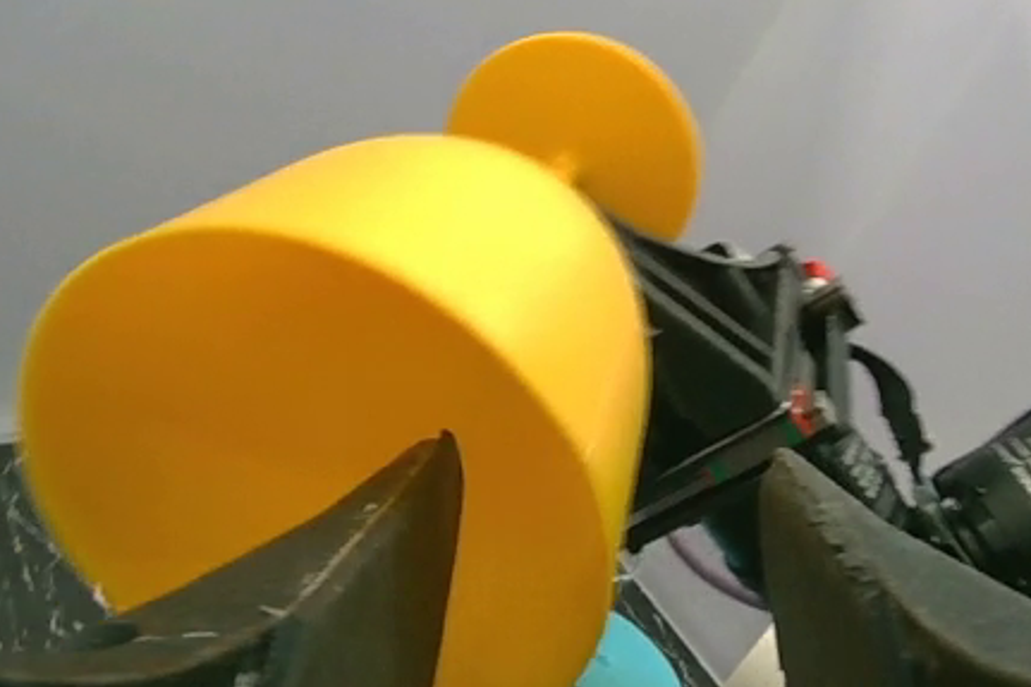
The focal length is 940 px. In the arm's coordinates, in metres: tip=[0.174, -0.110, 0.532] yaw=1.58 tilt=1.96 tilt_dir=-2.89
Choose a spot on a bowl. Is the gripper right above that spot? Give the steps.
Bowl: at (348, 405)
Where the gripper would land: (605, 458)
Offset right in the image ≈ -0.038 m
Offset up in the image ≈ -0.022 m, after correcting for the viewing angle (in raw pixels, the point is above the landing spot)
Image right, in the arm's axes = (cos(yaw), sin(yaw)) = (cos(1.58), sin(1.58)) = (-0.009, 1.000)
Image up, in the arm's axes = (-sin(yaw), cos(yaw)) = (-1.000, -0.009)
Move = offset right × image right + offset up × image up = -0.038 × (-0.009, 1.000) + (-0.022) × (-1.000, -0.009) = (0.022, -0.038) m
Target = tip + move = (0.174, -0.110) + (0.022, -0.038) = (0.196, -0.148) m
Length of the move = √(0.022² + (-0.038)²) = 0.044 m
Lined up (within 0.02 m)? 0.044 ≥ 0.02, so no
